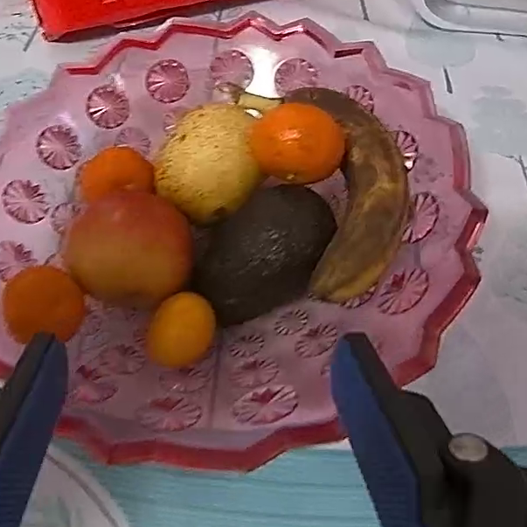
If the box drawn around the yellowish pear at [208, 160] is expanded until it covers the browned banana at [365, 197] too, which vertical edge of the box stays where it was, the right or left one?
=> left
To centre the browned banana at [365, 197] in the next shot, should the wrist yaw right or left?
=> right
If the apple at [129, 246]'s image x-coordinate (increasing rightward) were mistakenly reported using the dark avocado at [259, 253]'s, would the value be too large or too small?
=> too large
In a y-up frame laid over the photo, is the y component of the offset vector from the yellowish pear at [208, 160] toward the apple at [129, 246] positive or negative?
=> negative
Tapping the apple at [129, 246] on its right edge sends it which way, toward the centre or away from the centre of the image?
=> away from the centre
